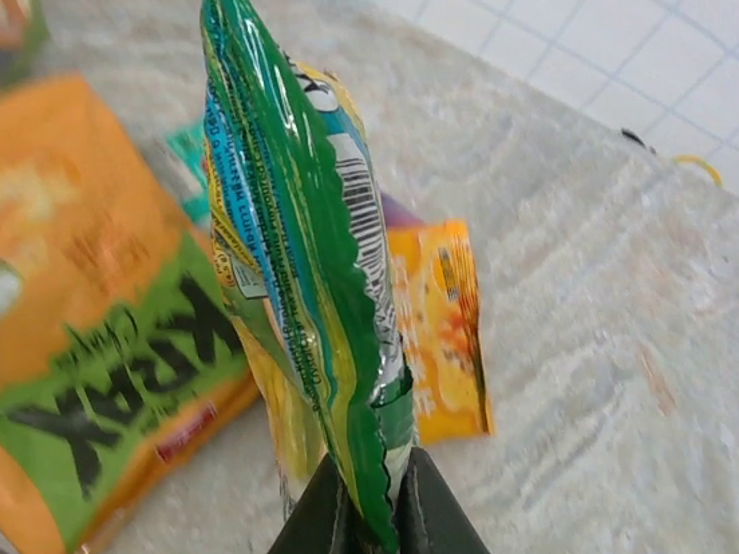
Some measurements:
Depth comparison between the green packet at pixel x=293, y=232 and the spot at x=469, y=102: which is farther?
the spot at x=469, y=102
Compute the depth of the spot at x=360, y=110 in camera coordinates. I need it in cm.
44.7 cm
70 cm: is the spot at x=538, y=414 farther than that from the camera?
no
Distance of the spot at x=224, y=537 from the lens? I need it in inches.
9.6 in
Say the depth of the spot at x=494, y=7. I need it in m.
0.544 m
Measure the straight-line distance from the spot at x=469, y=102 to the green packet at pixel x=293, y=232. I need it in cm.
47.7 cm
